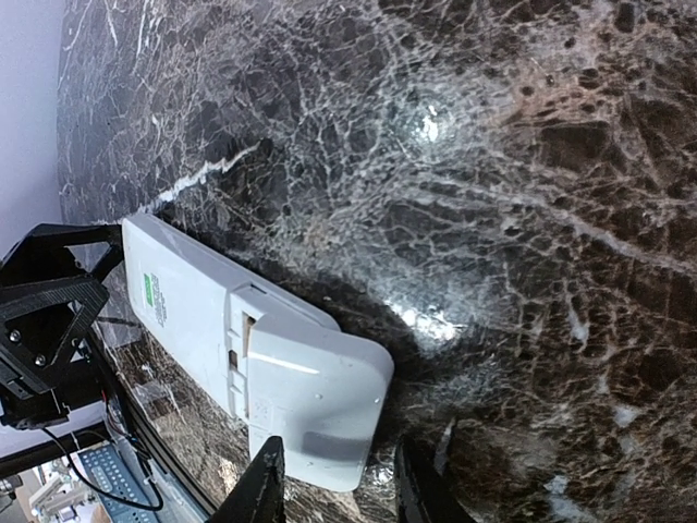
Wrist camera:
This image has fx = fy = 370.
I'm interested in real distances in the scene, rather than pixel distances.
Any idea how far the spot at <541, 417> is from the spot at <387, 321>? 1.7 inches.
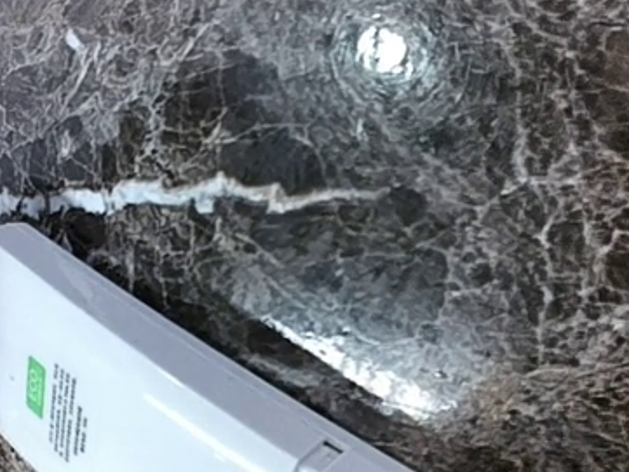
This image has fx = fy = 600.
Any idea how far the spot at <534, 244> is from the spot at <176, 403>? 2.6 inches.
